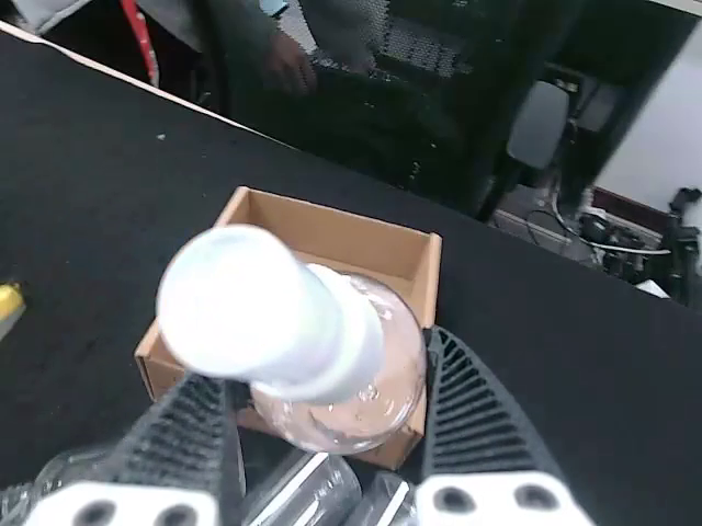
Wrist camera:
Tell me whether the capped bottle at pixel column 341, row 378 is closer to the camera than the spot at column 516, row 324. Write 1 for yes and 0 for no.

1

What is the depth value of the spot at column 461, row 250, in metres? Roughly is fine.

Roughly 0.42 m.

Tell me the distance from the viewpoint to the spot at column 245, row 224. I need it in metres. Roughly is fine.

Roughly 0.38 m.

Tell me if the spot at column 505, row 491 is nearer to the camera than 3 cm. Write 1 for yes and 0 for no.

0

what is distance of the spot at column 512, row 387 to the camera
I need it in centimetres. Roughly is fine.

Roughly 33 cm.

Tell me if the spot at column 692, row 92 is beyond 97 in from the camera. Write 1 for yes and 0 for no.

0

